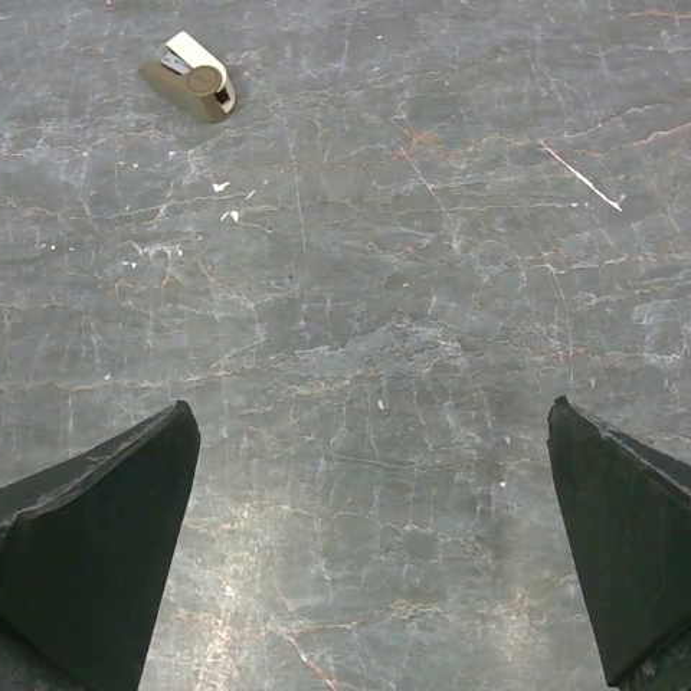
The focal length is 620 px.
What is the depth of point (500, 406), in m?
0.348
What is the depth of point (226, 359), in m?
0.373
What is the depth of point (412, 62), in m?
0.424
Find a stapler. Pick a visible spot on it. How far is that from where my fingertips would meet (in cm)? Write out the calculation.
Where the fingertips would meet: pixel (370, 417), depth ~ 15.0 cm
Stapler: pixel (187, 75), depth ~ 40.7 cm
Ahead = object depth - fingertip depth = 40.7 - 15.0 = 25.7 cm
Right of the fingertips ~ -12.3 cm
Down from the fingertips ~ -19.5 cm
Distance = sqrt(ahead**2 + right**2 + down**2) = sqrt(25.7**2 + (-12.3)**2 + (-19.5)**2) = 34.5 cm
